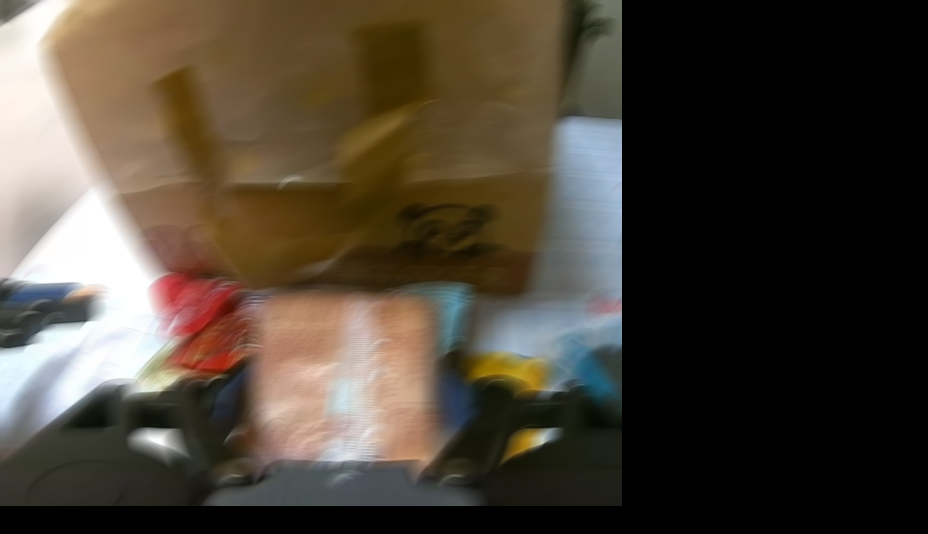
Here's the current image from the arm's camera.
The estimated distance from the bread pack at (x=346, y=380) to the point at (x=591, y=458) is 8.1 cm.
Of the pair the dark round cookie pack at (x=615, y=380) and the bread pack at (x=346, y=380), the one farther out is the dark round cookie pack.
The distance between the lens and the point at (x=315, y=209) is 19.6 cm.
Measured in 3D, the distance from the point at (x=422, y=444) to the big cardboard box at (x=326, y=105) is 14.0 cm.
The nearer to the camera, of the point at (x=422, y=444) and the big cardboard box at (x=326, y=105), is the point at (x=422, y=444).
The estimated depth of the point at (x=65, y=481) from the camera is 4.4 cm.
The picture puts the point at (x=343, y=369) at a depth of 11.8 cm.
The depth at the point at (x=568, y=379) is 15.0 cm.
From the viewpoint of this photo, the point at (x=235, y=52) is 15.0 cm away.
